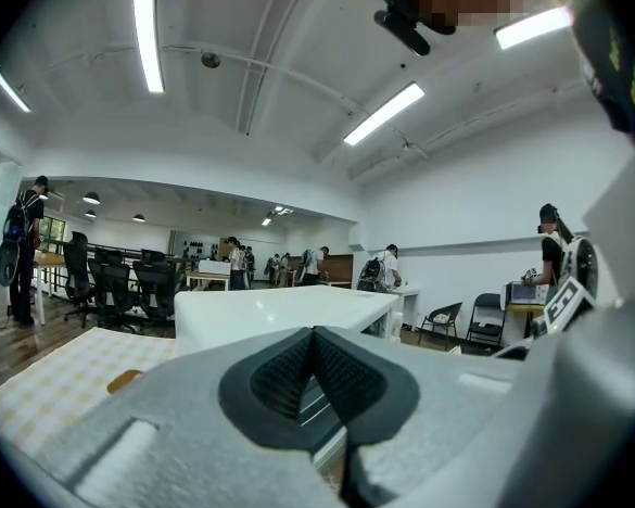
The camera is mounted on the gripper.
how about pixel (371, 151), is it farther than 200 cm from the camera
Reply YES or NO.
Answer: YES
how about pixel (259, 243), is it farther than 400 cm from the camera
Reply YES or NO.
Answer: YES
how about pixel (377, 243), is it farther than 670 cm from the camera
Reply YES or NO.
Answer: NO
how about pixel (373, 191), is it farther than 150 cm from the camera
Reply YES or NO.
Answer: YES
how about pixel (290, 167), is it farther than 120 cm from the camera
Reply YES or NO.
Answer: YES
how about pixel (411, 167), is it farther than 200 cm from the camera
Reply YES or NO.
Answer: YES
